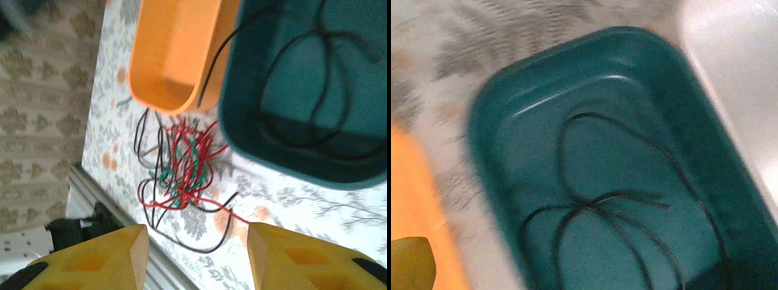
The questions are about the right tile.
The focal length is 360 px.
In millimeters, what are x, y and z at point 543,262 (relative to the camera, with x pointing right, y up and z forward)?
(-30, -87, 278)

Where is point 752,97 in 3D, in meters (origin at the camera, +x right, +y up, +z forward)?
(0.156, 0.044, 0.326)

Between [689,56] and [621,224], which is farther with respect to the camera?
[621,224]

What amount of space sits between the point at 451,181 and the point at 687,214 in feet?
0.622

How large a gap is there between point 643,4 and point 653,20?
1.8cm

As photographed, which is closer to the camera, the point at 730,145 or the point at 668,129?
the point at 730,145

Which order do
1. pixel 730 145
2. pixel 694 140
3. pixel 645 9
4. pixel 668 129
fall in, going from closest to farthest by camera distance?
pixel 730 145 < pixel 694 140 < pixel 668 129 < pixel 645 9

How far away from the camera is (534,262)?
0.275 m

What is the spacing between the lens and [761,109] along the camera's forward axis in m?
0.325

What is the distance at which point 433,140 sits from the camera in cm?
28.9

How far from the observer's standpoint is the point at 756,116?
12.74 inches

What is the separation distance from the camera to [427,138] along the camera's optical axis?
0.288 m

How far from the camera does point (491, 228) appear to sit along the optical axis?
28.3 centimetres

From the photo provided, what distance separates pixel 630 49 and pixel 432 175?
0.179m

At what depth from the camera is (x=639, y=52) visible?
275 mm

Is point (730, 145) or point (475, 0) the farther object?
point (475, 0)

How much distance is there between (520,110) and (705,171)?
15.6 centimetres

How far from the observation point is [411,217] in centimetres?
27.5

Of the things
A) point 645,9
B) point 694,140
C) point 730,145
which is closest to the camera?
point 730,145

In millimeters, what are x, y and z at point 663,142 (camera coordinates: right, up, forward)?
(66, 2, 305)

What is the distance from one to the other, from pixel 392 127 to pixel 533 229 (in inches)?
4.79

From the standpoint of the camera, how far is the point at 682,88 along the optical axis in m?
0.265

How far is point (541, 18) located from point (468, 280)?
21.9 centimetres
